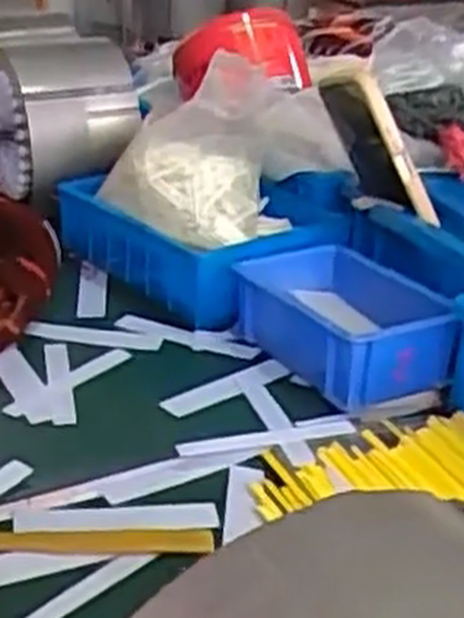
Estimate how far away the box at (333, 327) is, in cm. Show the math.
Edges: (234, 267), (448, 377)
Physical size ~ 16.2 cm
Apparent size = sqrt((448 - 234)**2 + (377 - 267)**2) = 241 px
Focal length ~ 1020 px
Distance from the camera = focal length * physical size / apparent size = 1020 * 16.2 / 241 = 68.6 cm
